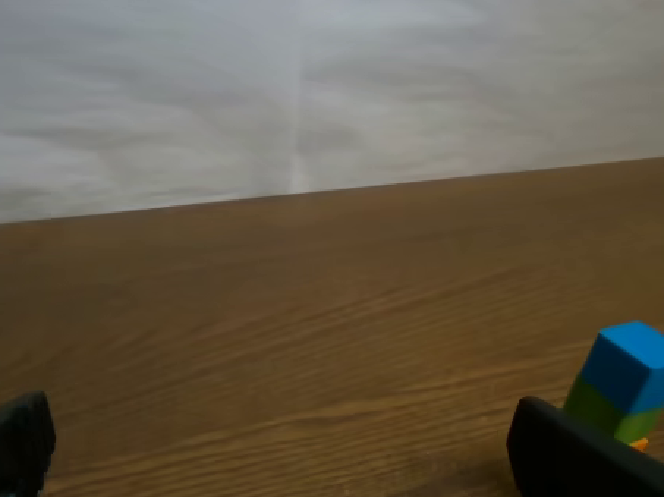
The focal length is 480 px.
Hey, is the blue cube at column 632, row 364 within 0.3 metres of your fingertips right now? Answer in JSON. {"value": true}
